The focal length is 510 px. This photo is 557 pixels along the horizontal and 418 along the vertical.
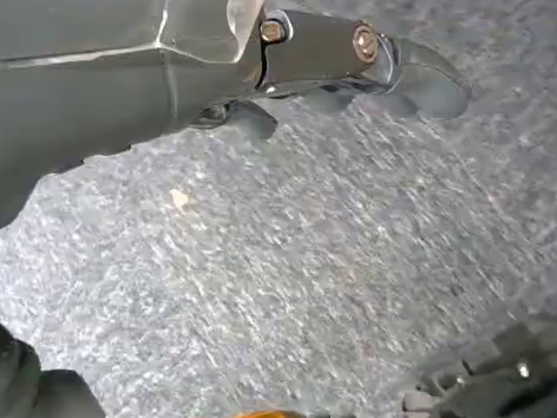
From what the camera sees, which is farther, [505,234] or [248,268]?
[248,268]

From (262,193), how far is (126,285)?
0.203m

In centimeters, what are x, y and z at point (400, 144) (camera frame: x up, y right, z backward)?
(4.9, 9.3, -38.0)

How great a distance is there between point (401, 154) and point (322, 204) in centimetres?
8.0

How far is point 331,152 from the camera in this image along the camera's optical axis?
41.4 centimetres

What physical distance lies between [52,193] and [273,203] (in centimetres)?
30.4

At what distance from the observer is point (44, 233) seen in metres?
0.633

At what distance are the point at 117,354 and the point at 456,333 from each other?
0.380 meters

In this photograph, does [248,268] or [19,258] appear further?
[19,258]

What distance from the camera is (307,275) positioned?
17.05 inches

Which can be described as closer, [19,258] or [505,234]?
[505,234]

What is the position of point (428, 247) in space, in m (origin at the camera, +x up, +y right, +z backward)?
(-0.029, 0.113, -0.371)

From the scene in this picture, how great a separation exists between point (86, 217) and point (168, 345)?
171 millimetres

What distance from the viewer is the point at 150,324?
1.779ft

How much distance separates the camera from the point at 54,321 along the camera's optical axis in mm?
633

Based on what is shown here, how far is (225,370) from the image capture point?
19.25 inches

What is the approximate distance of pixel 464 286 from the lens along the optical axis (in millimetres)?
357

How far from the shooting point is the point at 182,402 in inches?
20.62

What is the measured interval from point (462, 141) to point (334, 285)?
6.08 inches

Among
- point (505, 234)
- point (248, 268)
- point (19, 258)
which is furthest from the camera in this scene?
point (19, 258)

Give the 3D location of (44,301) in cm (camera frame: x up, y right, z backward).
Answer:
(-11.2, -27.8, -64.2)

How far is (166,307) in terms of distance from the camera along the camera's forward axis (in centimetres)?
52.8

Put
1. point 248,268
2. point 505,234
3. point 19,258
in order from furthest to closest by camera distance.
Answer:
point 19,258
point 248,268
point 505,234
